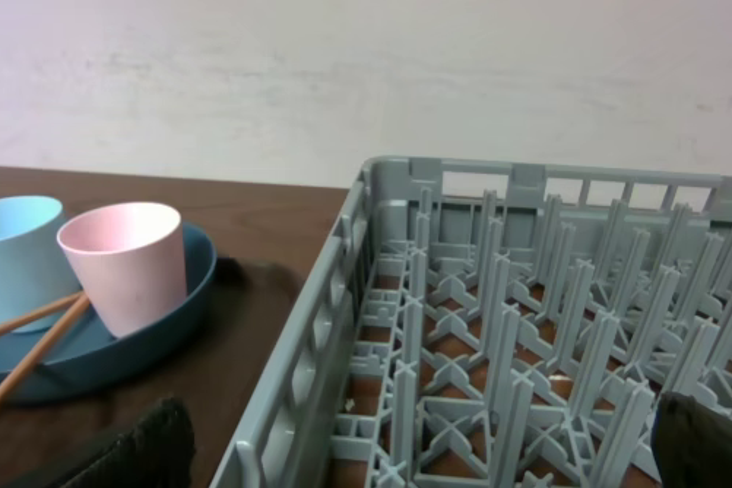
- Considering the light-blue cup near (9, 265) and the blue plate near (89, 360), which is closer to the gripper's fingertip position?
- the blue plate
- Which way across the photo must the light-blue cup near (9, 265) be dragged so that it reaches the pink cup near (129, 282)? Answer right or left.
- right
- Regarding the picture, is the blue plate near (89, 360) down or up from the pink cup near (129, 282)?
- down
- Quick check: if the gripper pushes 9 cm straight ahead, do the fingertips go beyond the pink cup near (129, 282)? (yes/no)
- no
